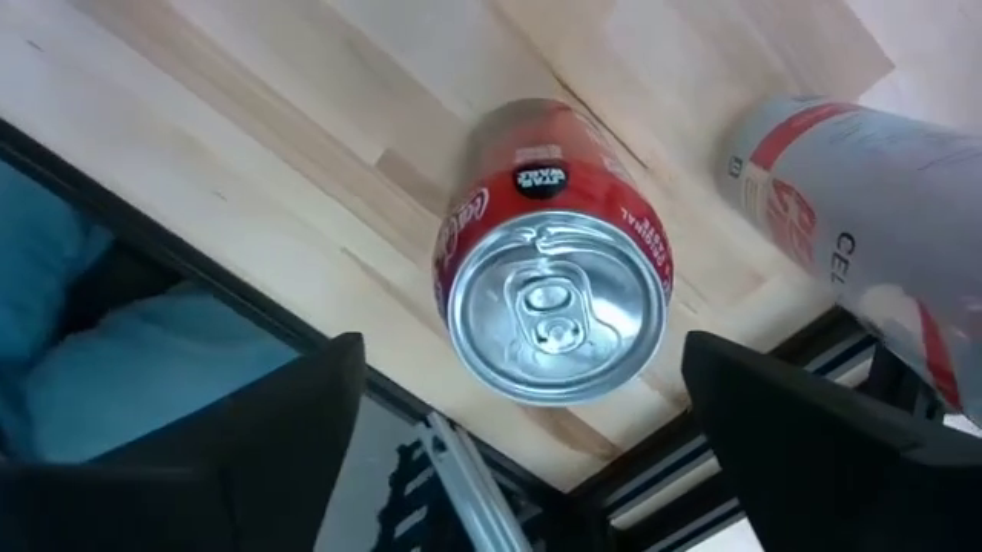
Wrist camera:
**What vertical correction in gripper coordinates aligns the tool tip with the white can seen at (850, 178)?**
3.2 cm up

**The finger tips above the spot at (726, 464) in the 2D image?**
Yes

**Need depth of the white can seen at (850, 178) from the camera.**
About 13.7 cm

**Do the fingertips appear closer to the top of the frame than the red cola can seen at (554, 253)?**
No

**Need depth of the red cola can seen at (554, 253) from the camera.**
About 11.4 cm

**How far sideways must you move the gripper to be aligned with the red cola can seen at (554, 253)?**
0.5 cm right

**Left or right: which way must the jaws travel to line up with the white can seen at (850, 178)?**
Right

